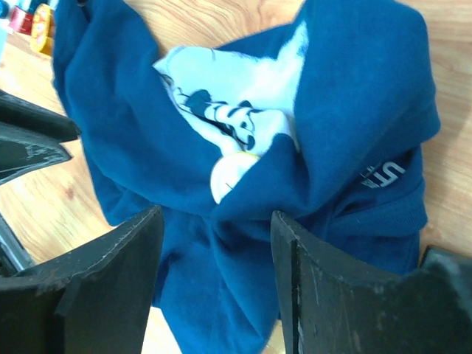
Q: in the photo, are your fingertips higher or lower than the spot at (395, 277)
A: higher
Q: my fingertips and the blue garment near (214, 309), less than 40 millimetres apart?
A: no
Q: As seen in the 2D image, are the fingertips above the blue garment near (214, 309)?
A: yes
